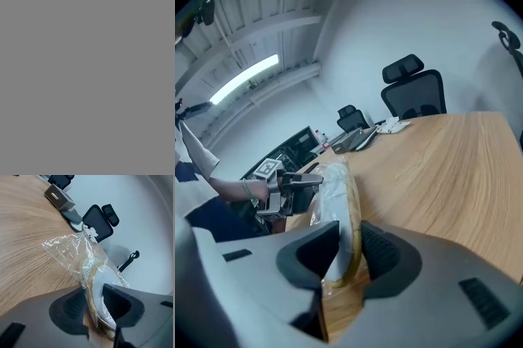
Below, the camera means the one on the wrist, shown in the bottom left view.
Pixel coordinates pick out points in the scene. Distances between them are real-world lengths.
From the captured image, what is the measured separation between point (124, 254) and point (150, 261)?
0.854 m

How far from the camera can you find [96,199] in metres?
1.036

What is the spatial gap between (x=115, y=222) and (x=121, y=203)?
0.658 m

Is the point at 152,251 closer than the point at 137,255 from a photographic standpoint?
No

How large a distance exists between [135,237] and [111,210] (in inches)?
35.09

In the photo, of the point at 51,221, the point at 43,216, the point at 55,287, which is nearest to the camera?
the point at 55,287

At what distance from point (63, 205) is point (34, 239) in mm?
248

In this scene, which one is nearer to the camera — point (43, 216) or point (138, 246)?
point (43, 216)

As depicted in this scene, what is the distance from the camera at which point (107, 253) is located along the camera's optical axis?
1.497m

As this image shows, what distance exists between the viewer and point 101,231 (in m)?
0.938

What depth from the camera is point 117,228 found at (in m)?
1.206

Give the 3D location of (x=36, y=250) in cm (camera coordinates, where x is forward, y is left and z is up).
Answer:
(10.5, 8.9, 1.7)

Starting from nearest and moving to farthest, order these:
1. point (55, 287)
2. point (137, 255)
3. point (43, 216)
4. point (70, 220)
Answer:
point (55, 287) < point (43, 216) < point (70, 220) < point (137, 255)

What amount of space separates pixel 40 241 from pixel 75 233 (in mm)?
201

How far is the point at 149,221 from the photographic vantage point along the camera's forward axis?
93.9 cm

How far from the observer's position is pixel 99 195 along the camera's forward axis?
0.982 meters

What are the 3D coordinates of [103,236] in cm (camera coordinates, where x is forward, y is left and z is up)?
(99.1, -27.6, 39.9)

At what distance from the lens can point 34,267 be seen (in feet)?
0.300

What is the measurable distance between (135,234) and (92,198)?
1.249m

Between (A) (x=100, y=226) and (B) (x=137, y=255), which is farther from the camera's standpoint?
(B) (x=137, y=255)

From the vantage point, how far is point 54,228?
180 mm

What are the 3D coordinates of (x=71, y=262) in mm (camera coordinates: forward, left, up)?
(173, 38, -2)

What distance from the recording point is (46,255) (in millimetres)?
120
